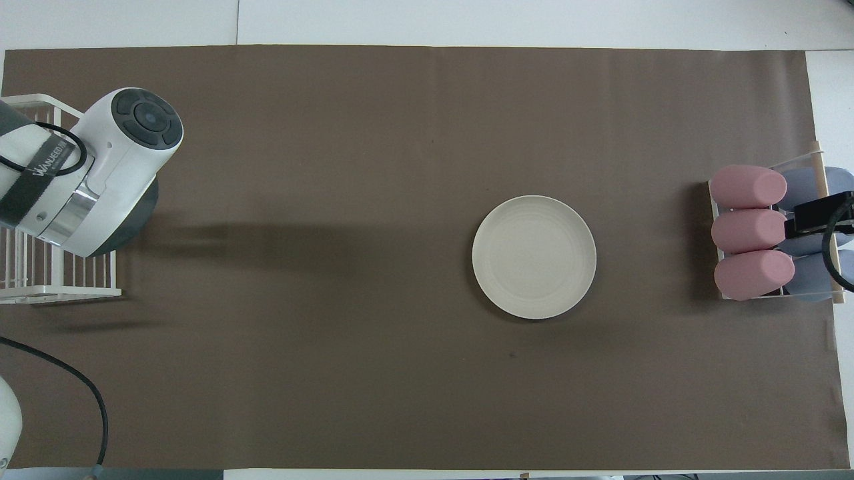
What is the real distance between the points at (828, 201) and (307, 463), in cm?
82.6
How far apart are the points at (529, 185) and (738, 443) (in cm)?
59.3
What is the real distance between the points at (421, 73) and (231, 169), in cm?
40.9
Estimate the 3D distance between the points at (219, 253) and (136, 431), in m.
0.344
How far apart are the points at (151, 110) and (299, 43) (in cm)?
49.6
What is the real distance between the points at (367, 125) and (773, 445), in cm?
94.3
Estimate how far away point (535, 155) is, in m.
0.878
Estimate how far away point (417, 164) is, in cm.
87.8
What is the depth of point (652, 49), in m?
0.897
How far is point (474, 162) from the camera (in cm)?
87.6
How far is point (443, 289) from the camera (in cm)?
84.6
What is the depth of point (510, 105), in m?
0.885
